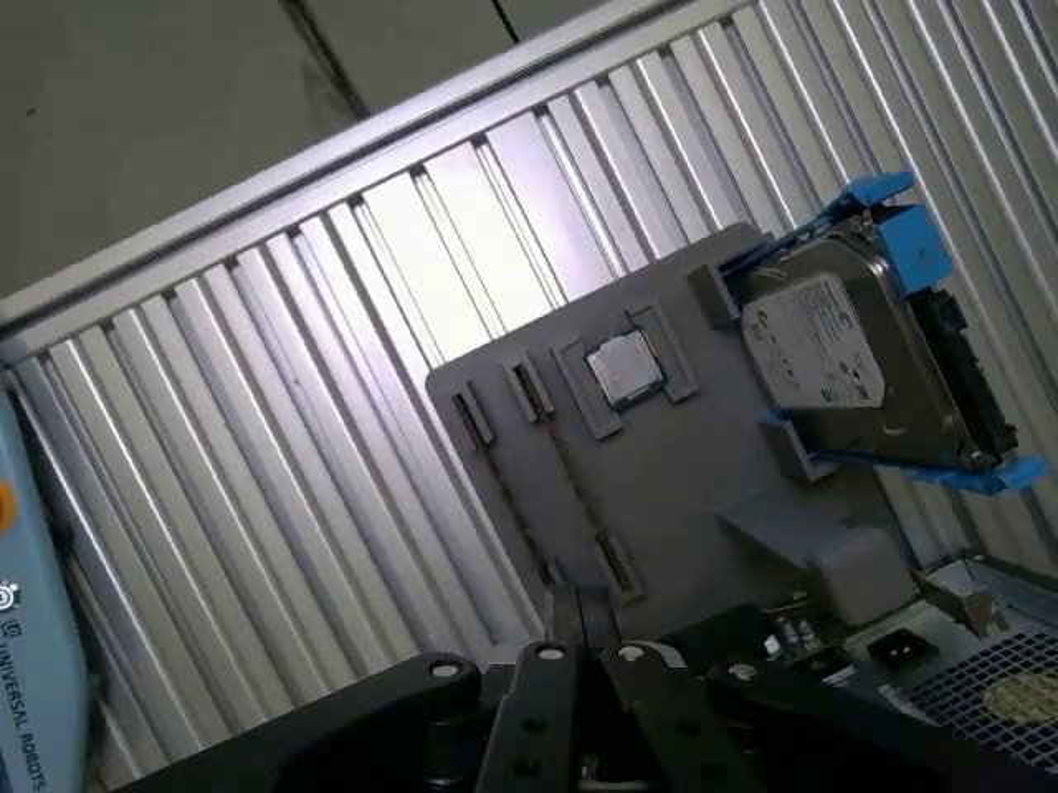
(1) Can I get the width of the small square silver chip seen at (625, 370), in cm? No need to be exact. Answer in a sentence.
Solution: Side to side, the width of the small square silver chip seen at (625, 370) is about 3 cm.
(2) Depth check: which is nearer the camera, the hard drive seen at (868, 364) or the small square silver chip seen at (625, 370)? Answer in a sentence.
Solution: Comparing the hard drive seen at (868, 364) and the small square silver chip seen at (625, 370), the smaller distance from the camera belongs to the hard drive.
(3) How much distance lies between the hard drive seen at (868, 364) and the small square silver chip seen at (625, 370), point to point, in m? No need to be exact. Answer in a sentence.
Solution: The distance separating the hard drive seen at (868, 364) and the small square silver chip seen at (625, 370) is roughly 0.13 m.
